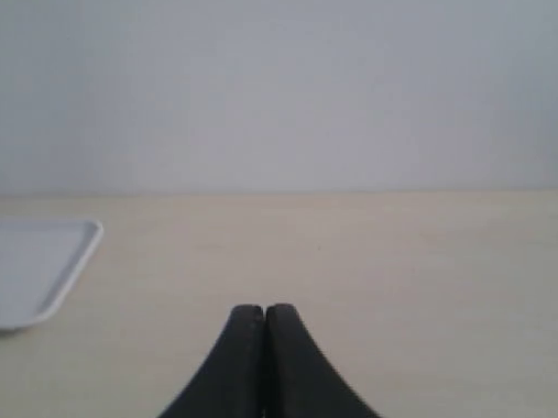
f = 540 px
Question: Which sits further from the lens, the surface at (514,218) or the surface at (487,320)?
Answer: The surface at (514,218)

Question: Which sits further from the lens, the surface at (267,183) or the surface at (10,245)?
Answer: The surface at (267,183)

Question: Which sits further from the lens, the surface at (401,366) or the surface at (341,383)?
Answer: The surface at (401,366)

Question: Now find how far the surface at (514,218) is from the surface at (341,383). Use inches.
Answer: 25.8 inches

